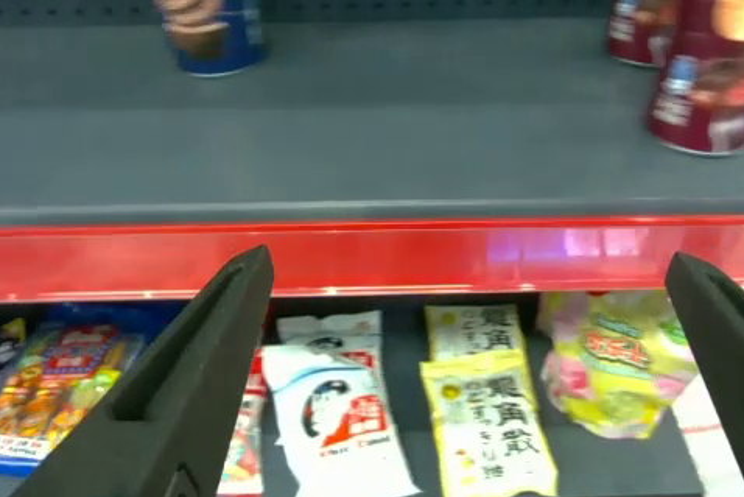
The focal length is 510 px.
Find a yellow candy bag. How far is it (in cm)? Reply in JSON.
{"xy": [495, 460], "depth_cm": 55.1}
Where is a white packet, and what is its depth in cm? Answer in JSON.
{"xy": [347, 465], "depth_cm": 53.4}
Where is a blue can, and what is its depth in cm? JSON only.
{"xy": [212, 28], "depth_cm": 35.3}
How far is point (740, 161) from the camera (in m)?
0.284
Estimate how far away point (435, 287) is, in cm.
26.4
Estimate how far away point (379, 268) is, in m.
0.260
